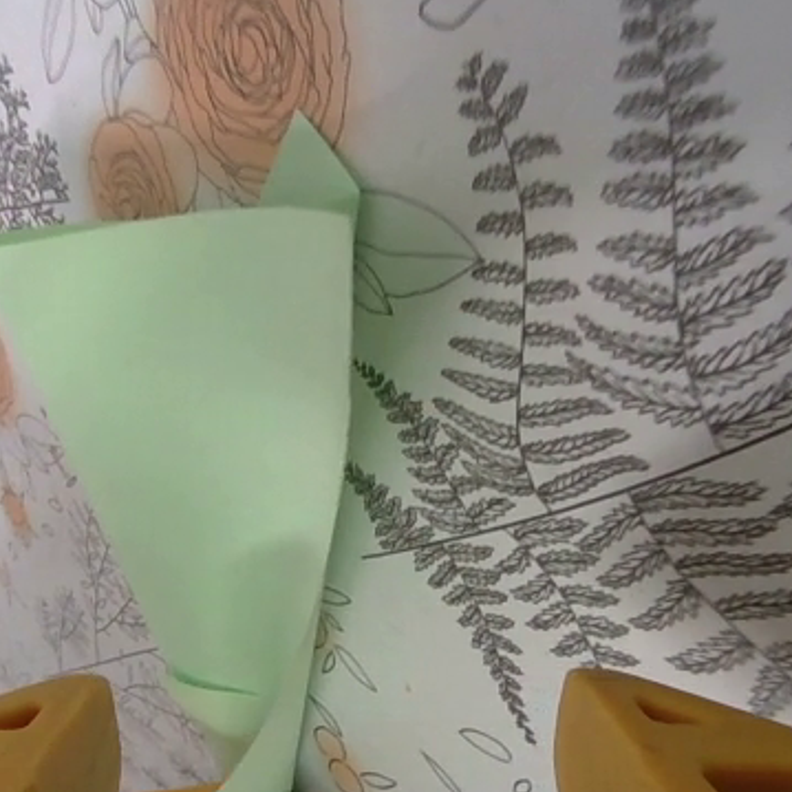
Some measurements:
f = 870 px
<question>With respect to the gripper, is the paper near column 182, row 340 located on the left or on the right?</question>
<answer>To center on the paper near column 182, row 340, the arm must translate left.</answer>
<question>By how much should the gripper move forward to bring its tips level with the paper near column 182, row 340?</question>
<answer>The fingertips would come level with the paper near column 182, row 340 after a forward move of 2.1 inches.</answer>
